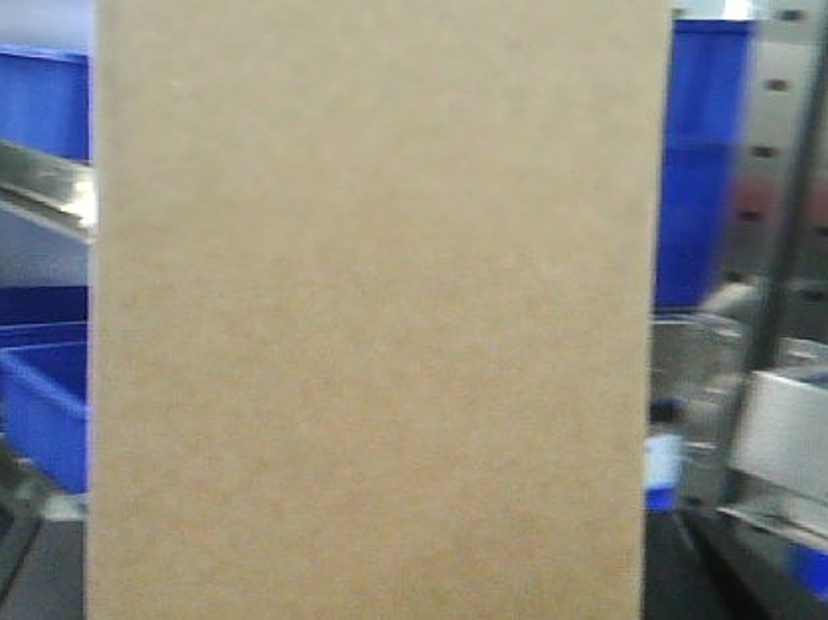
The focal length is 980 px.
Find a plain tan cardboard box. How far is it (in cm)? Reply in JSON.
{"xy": [382, 77], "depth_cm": 7.8}
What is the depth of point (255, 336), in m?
0.080
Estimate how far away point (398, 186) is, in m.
0.079
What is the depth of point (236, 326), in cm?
8.0
